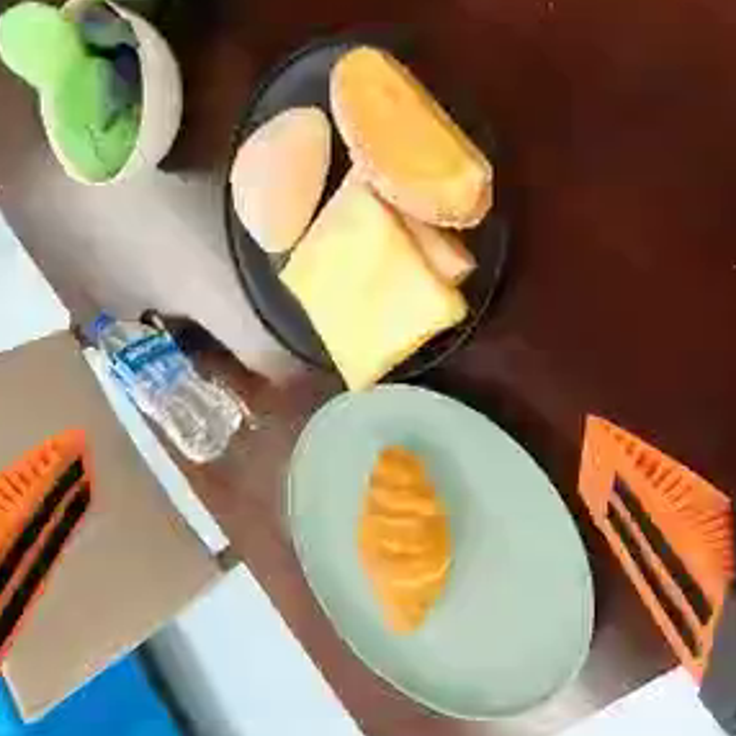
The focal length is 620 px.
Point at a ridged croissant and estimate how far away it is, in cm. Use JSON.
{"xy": [405, 546], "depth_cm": 44.6}
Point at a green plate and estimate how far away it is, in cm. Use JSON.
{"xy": [503, 639], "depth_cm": 44.5}
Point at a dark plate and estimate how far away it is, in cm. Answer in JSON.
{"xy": [297, 83], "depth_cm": 48.4}
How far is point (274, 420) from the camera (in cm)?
57.3
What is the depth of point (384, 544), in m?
0.451
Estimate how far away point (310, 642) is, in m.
0.584
